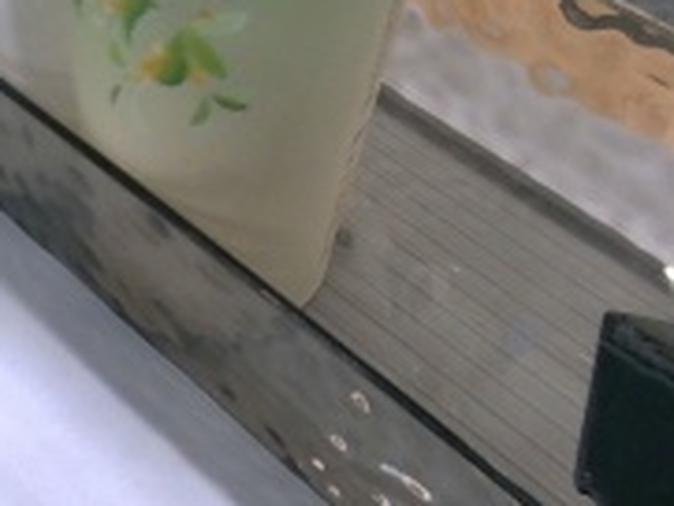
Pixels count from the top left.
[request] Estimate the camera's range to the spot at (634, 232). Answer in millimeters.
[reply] 307 mm.
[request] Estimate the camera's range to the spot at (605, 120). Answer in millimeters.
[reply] 289 mm.
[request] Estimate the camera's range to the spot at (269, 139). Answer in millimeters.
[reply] 179 mm.
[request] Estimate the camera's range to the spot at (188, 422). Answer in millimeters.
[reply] 240 mm.
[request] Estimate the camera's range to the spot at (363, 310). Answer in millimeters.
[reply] 274 mm.
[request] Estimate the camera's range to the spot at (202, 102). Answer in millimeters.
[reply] 169 mm.
